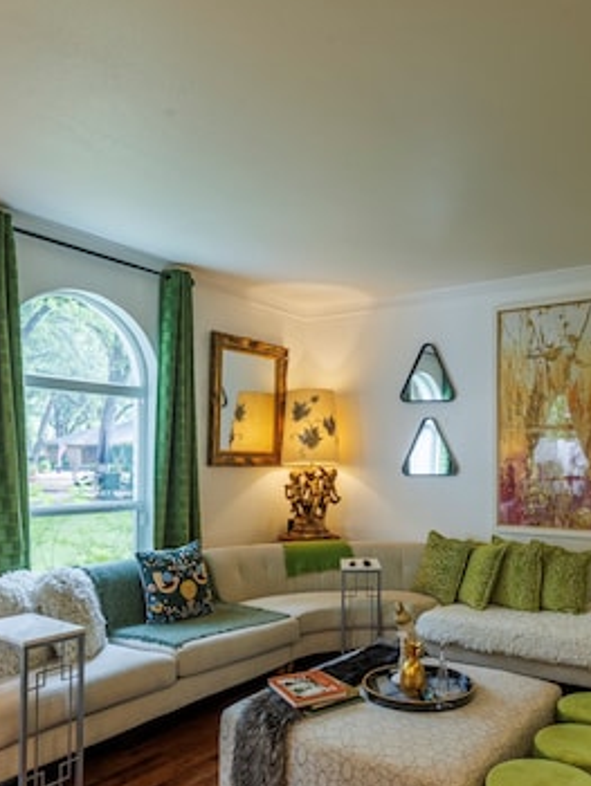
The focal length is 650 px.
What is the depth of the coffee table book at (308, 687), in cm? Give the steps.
Edge pixels: (268, 682), (359, 694)
Actual size ≈ 37.3 cm
Size in the image = sqrt((359 - 268)^2 + (694 - 682)^2) = 92 px
Depth = focal length * actual size / size in the image = 650 * 37.3 / 92 = 263.5 cm
